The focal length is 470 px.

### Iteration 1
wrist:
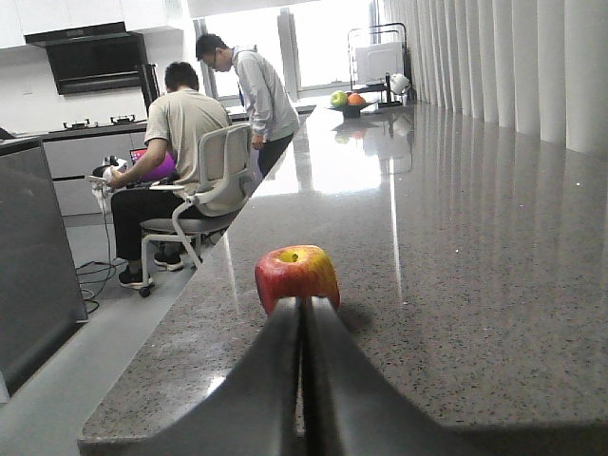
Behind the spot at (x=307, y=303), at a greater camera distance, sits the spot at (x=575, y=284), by 30 cm.

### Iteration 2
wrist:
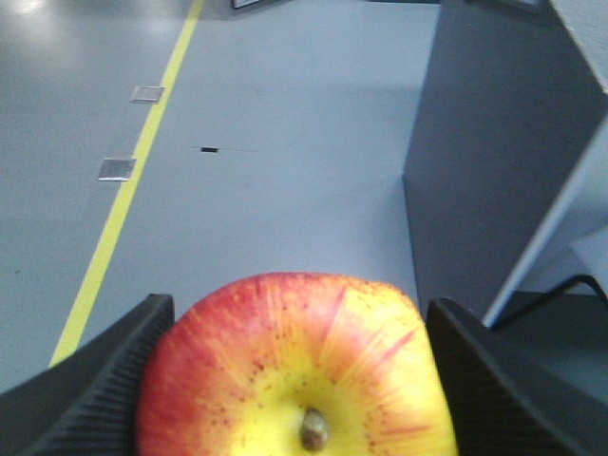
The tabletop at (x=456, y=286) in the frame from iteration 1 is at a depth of 44 cm.

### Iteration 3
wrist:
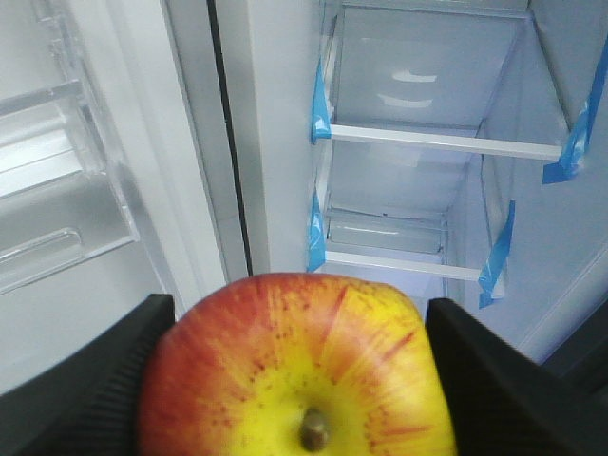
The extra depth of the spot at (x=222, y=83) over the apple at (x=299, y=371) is 20 cm.
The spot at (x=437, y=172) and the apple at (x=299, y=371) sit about 99 cm from each other.
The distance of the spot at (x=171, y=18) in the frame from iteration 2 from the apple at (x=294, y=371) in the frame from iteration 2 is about 264 cm.
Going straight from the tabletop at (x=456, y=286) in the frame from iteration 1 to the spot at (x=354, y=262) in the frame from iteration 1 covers 12 cm.
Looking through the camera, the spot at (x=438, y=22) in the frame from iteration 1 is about 207 cm away.
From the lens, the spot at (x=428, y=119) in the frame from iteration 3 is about 94 cm away.
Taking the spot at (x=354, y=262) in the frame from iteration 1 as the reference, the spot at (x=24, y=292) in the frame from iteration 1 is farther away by 148 cm.
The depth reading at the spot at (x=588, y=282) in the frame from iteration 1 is 42 cm.
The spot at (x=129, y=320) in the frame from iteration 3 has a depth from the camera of 10 cm.
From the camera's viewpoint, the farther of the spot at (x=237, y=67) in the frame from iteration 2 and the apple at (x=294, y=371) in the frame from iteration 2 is the spot at (x=237, y=67) in the frame from iteration 2.
